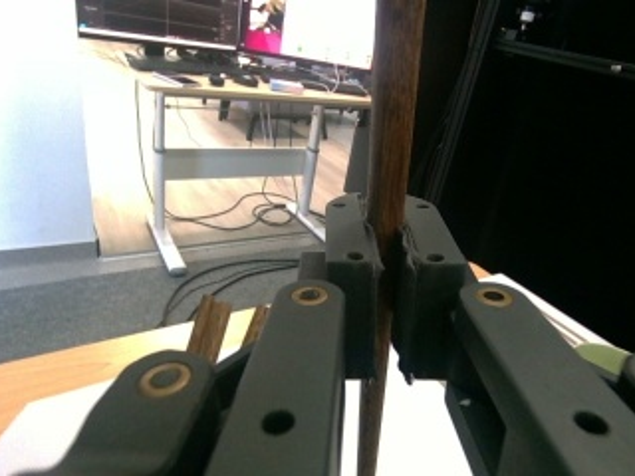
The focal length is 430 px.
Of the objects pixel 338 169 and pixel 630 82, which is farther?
pixel 338 169

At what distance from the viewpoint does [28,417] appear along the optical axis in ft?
1.299

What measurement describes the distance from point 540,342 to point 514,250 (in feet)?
5.661

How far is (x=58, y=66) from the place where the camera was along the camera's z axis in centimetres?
140.2

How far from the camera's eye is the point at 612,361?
0.482m

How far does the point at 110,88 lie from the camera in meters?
3.677

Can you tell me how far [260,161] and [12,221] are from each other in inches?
39.90

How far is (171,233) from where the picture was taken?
204.3 cm

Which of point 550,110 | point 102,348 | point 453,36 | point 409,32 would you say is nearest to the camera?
point 409,32

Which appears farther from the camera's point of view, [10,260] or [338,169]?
[338,169]

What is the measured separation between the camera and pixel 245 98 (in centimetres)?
148.6

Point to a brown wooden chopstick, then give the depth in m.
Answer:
(389, 149), 0.086 m

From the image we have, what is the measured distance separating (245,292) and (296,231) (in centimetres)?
61.0

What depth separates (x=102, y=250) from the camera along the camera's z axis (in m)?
1.810

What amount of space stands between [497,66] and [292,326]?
172.3cm

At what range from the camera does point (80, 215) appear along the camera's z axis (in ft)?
5.453

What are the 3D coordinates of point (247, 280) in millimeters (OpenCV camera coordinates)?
(-285, 175, 1791)

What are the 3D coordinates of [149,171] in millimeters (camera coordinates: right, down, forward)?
(-948, -379, 2518)
